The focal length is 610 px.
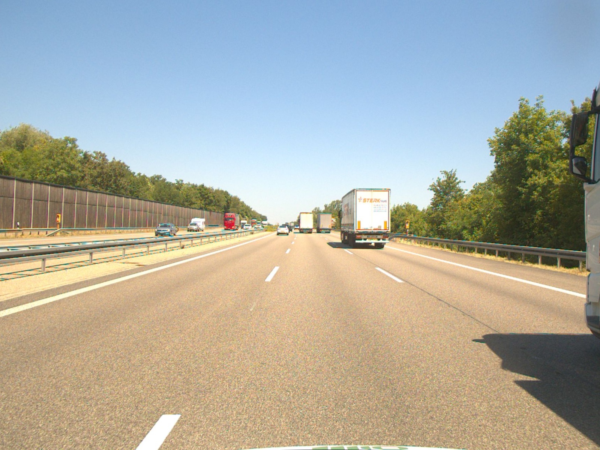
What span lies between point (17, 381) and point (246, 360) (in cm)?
229

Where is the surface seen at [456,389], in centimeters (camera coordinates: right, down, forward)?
(147, 148, 565)

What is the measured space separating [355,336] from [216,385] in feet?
9.75

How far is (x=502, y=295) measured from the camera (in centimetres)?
1354

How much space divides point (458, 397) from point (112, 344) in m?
4.53

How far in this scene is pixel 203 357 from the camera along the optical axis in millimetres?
7012

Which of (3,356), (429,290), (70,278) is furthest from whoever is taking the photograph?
(70,278)

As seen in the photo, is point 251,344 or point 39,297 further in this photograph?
point 39,297

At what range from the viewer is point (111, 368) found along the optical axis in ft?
21.7

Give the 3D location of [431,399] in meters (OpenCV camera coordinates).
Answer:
(1.16, 1.48, 5.34)

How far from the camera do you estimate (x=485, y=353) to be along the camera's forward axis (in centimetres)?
730

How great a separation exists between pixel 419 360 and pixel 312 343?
1.63m

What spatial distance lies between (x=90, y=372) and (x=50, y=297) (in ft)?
22.6

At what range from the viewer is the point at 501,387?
5.68 metres

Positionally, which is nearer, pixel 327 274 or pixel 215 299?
pixel 215 299

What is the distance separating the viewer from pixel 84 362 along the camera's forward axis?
6.79 metres

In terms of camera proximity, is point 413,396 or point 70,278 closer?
point 413,396

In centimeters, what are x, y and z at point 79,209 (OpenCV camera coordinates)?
(-2724, -182, 7637)

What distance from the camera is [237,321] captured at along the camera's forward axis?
9.65 meters

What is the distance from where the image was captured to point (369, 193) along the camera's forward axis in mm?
41251

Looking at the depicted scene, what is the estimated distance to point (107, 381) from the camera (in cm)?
603

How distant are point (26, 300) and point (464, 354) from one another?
8.72 meters

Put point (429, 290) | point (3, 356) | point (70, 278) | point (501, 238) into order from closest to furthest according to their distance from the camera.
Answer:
1. point (3, 356)
2. point (429, 290)
3. point (70, 278)
4. point (501, 238)
